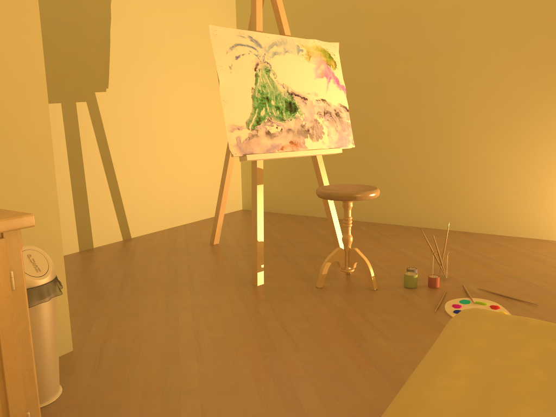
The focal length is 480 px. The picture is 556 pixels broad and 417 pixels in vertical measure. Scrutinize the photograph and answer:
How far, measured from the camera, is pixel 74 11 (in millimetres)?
3388

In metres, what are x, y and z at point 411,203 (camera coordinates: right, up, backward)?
(1.16, 0.04, -4.18)

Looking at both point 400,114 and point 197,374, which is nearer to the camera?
point 197,374

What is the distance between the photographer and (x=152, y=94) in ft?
13.2

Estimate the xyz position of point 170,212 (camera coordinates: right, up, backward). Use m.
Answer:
(-0.96, -0.03, -4.32)

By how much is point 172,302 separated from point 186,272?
523 mm

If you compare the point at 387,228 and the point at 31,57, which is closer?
the point at 31,57

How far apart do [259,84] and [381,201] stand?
197cm

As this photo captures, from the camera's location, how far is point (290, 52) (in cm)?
298

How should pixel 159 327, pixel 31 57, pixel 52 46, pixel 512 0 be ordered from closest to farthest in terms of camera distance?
pixel 31 57 → pixel 159 327 → pixel 52 46 → pixel 512 0

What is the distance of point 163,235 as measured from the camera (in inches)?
159

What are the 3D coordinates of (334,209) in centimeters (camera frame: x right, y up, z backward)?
(37, -1, -320)

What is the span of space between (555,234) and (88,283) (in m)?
3.30

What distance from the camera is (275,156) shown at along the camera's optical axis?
2792mm

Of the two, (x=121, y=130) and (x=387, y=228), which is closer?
(x=121, y=130)

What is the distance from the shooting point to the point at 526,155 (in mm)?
3641

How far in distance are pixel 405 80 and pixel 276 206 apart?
177 centimetres

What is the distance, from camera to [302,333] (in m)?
2.11

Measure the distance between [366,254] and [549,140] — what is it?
1.62 metres

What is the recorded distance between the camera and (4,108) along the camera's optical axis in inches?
66.2

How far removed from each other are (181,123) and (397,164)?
195cm

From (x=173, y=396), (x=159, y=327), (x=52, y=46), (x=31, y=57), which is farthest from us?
(x=52, y=46)

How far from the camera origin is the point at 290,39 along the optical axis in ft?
9.82
